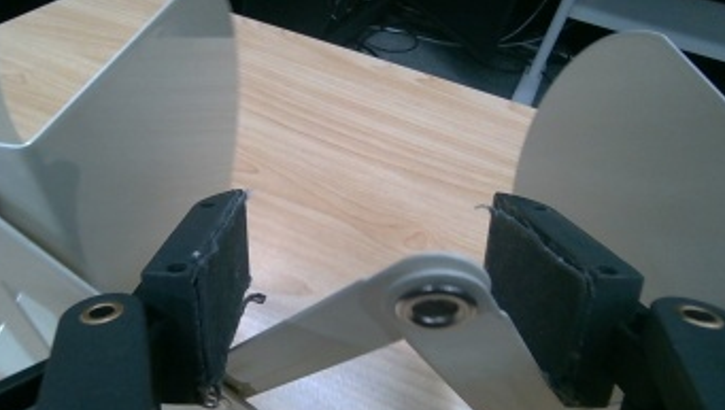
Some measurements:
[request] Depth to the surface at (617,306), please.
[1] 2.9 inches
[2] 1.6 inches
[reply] [1] 2.9 inches
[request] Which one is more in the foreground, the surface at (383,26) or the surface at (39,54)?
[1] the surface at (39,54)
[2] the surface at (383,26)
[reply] [1] the surface at (39,54)
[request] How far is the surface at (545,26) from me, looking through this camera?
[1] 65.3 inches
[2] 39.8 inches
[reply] [1] 65.3 inches
